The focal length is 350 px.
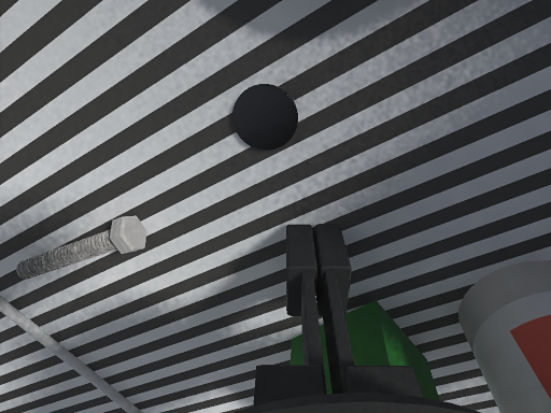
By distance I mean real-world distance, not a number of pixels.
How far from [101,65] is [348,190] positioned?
85 mm

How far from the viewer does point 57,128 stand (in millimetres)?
116

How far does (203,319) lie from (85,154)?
0.273 feet

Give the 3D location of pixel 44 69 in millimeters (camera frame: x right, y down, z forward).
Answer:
(-70, -42, 107)

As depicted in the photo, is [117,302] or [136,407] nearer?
[117,302]

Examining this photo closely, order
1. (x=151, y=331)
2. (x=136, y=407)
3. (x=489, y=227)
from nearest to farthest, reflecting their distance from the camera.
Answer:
(x=489, y=227), (x=151, y=331), (x=136, y=407)

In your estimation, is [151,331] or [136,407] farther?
[136,407]

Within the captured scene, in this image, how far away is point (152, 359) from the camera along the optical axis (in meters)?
0.172

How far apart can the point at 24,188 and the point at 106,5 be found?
0.244 feet

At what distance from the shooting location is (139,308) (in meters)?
0.155

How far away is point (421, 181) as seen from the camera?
0.371ft

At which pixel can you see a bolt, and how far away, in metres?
(119, 238), 0.120 metres

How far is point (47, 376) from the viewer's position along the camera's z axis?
0.618 ft

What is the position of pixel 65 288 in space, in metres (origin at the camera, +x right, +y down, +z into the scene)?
(-0.092, 0.036, 0.153)

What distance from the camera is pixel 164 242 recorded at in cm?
13.5

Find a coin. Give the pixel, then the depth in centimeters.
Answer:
(265, 116), 10.5 centimeters

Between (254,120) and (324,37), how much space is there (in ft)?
0.099

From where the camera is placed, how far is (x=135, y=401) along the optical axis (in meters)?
0.192

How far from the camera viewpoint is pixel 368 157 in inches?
4.36
